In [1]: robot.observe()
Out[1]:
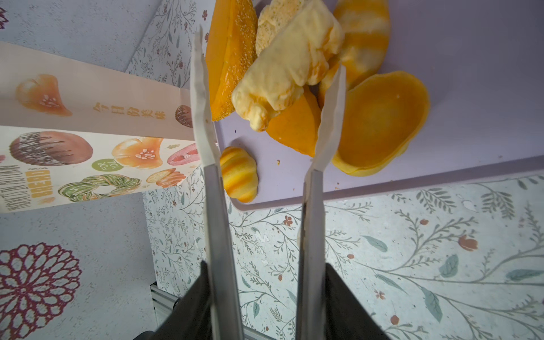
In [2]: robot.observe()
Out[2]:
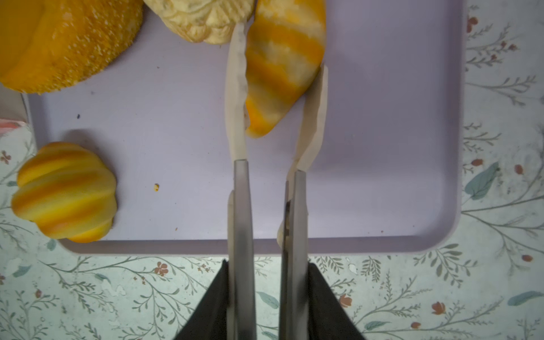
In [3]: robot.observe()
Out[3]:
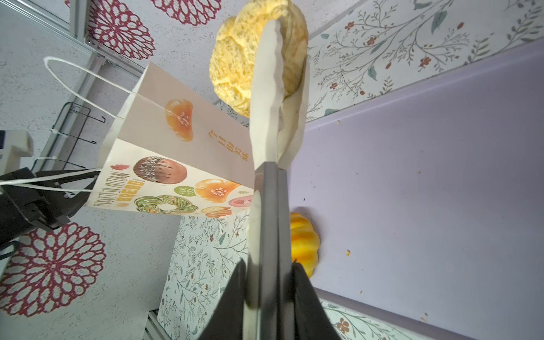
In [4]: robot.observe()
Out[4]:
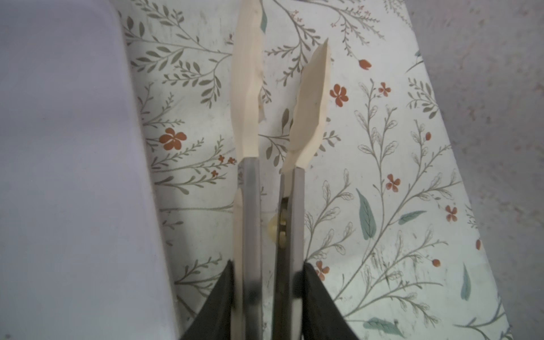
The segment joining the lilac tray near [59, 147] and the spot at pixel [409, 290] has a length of 24.4cm.
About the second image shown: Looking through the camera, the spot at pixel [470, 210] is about 16.0cm away.
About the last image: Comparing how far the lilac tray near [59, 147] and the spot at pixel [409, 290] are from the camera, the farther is the spot at pixel [409, 290].
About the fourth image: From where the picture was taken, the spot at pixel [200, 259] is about 11.4cm away.
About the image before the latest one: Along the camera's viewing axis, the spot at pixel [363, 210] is 26.3cm out.
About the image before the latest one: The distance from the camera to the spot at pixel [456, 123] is 21.9cm.
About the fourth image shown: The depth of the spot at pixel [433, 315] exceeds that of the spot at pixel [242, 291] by 7.4cm.
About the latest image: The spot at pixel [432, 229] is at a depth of 15.5cm.
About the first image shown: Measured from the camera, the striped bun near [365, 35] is 17.0cm away.
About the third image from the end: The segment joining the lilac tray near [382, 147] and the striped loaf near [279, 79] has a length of 10.2cm.
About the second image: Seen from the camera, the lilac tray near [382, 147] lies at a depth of 16.1cm.
